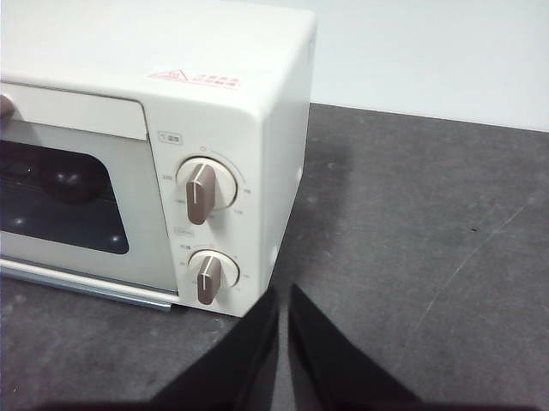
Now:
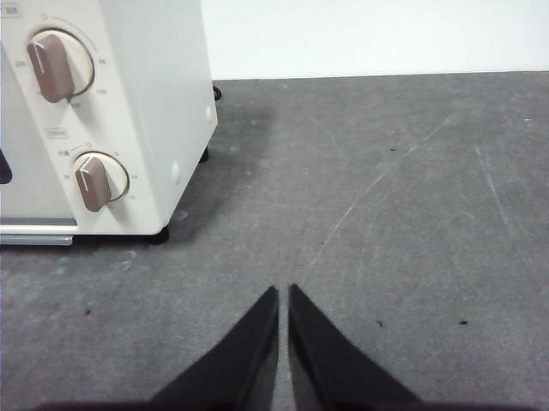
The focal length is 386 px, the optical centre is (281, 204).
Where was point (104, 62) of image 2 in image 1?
[249, 191]
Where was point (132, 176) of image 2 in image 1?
[243, 275]
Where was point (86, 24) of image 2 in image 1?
[242, 162]
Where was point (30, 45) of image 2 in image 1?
[190, 182]
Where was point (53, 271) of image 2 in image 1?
[148, 330]
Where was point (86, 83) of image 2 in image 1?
[226, 204]
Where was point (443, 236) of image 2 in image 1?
[524, 358]
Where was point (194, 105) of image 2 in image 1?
[292, 177]
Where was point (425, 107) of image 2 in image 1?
[508, 175]
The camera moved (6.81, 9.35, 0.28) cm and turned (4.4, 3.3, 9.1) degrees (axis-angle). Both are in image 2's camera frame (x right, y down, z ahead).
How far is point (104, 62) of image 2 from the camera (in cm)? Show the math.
In image 1: (249, 191)
Lens distortion: small
With the camera's turn undone = (249, 191) rotated by (-4.4, -3.3, -9.1) degrees = (227, 228)
Disparity in y = 228 - 62 = 166 px
Pixels from centre = 228 - 204 = 24 px
Depth = (focal length * move down - pixels from centre * move ahead) / disparity = (386 * 9.35 - 24 * 0.28) / 166 = (3609.1 - 6.72) / 166 = 3602.38 / 166 = 21.7 cm
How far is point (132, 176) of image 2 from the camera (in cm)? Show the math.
In image 1: (243, 275)
Lens distortion: small
With the camera's turn undone = (243, 275) rotated by (-4.4, -3.3, -9.1) degrees = (234, 314)
Disparity in y = 314 - 176 = 138 px
Pixels from centre = 314 - 204 = 110 px
Depth = (focal length * move down - pixels from centre * move ahead) / disparity = (386 * 9.35 - 110 * 0.28) / 138 = (3609.1 - 30.8) / 138 = 3578.3 / 138 = 25.9 cm
